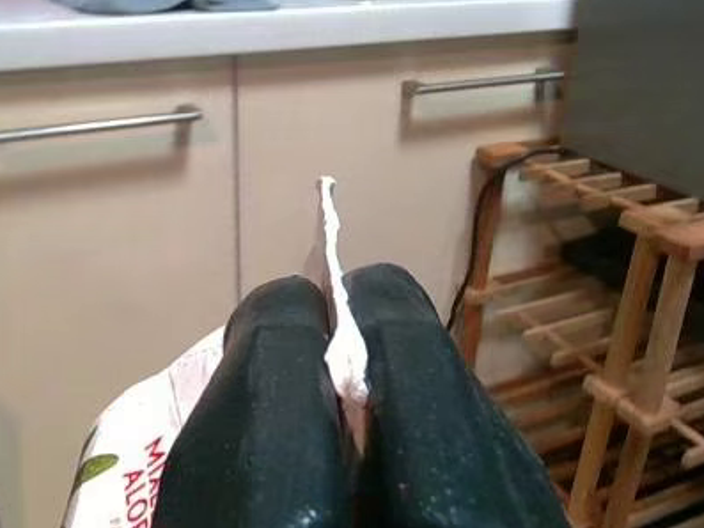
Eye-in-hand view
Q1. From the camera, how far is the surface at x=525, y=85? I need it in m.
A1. approx. 0.822 m

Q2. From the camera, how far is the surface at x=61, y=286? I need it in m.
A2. approx. 0.654 m

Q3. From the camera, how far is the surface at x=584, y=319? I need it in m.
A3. approx. 0.846 m

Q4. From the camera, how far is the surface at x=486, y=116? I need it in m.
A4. approx. 0.816 m

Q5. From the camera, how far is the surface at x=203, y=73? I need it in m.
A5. approx. 0.632 m

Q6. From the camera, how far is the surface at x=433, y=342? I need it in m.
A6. approx. 0.074 m

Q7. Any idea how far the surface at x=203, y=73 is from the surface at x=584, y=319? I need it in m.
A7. approx. 0.505 m

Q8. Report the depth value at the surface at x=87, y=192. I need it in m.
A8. approx. 0.627 m

